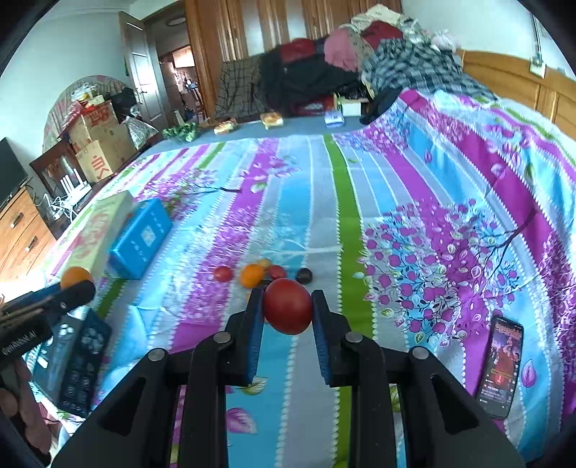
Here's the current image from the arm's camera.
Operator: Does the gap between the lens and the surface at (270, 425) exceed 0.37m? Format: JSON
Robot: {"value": false}
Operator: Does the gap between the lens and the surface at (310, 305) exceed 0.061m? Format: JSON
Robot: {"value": true}
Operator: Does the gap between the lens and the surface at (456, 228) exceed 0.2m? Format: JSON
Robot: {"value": true}
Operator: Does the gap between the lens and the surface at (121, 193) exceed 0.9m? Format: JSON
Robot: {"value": false}
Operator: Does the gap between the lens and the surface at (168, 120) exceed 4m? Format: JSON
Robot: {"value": false}
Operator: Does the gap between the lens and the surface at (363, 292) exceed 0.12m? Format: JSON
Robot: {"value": true}
